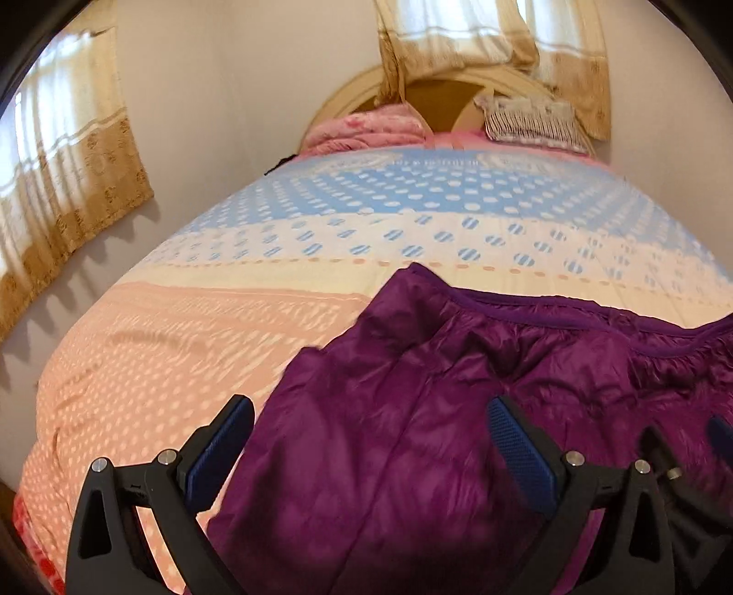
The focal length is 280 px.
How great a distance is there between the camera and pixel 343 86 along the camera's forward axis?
1.340 m

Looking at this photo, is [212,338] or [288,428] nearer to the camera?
[288,428]

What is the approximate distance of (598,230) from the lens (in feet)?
1.161

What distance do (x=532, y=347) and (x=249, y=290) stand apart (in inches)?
12.86

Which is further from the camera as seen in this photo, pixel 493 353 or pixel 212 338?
pixel 212 338

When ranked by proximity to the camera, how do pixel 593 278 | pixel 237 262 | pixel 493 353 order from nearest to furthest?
1. pixel 493 353
2. pixel 593 278
3. pixel 237 262

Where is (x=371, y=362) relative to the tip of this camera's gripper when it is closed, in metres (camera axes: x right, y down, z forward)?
(0.002, -0.003, 0.056)

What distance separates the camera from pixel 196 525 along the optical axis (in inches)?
1.58

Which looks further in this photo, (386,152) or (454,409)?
(386,152)

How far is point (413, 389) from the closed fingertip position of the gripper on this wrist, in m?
0.045

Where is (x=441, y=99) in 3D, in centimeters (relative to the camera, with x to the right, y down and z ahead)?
(41.7, -125.0, 124.6)

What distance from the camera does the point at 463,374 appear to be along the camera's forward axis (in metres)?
0.169

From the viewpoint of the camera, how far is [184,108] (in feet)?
3.788

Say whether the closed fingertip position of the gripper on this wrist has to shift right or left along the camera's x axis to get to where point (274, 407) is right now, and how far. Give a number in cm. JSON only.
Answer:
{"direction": "left", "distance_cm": 6.3}

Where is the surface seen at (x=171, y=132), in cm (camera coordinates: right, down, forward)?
(-122.5, -112.9, 114.4)

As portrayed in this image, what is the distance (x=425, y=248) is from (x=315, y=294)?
15.3cm

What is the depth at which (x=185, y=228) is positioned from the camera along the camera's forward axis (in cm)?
67.5

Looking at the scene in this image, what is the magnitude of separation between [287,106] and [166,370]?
2.019 metres

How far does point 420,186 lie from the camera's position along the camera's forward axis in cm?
56.6

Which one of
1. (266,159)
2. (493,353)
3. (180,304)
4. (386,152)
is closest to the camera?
(493,353)

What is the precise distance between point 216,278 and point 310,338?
237mm

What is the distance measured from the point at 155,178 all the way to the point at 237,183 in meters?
0.745

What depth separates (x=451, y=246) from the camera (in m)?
0.352

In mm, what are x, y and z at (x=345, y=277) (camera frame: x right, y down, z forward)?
(-28, -45, 334)

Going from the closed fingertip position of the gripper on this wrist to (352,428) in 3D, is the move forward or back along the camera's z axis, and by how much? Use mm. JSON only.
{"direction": "forward", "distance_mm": 32}

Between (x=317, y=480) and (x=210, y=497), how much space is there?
0.092 metres

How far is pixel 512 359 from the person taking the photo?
0.169m
